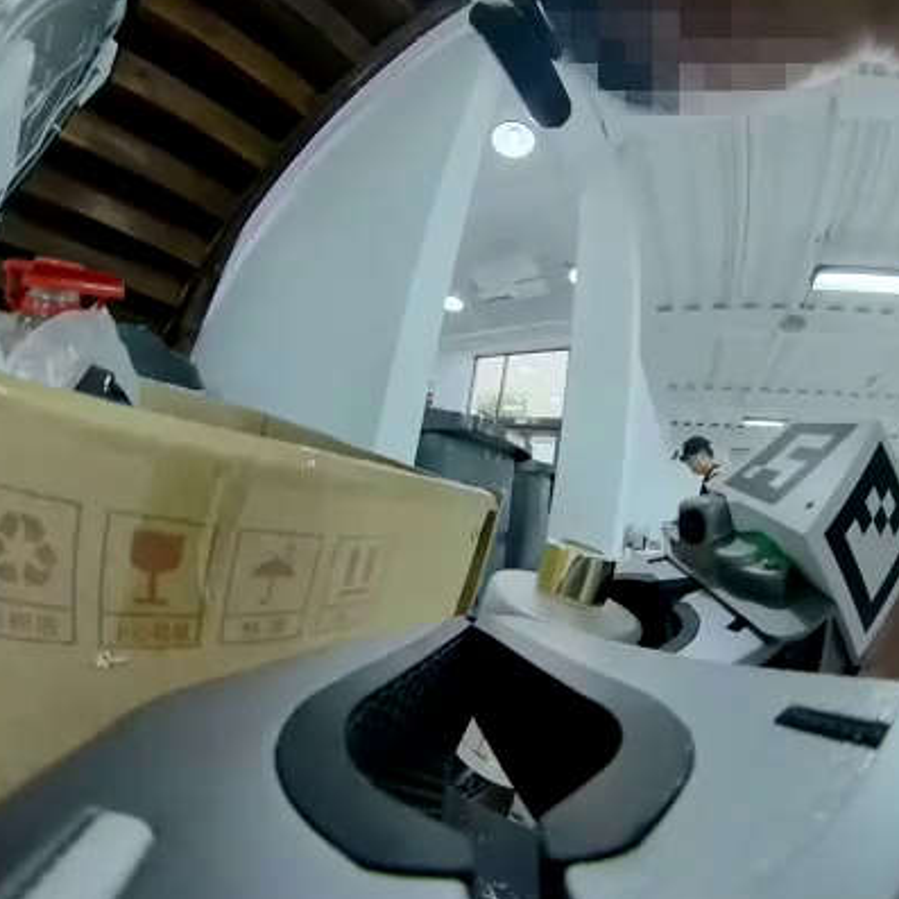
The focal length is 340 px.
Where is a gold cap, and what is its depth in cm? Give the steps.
Pixel: (576, 574)
Endpoints: (542, 563), (607, 583)
Apparent size = √((607 - 542)² + (583 - 563)²) = 68 px
Actual size ≈ 2.7 cm
Distance = focal length · actual size / apparent size = 340 · 2.7 / 68 = 13.5 cm
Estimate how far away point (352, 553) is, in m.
0.211
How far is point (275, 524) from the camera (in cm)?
16.4
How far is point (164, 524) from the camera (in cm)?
11.9
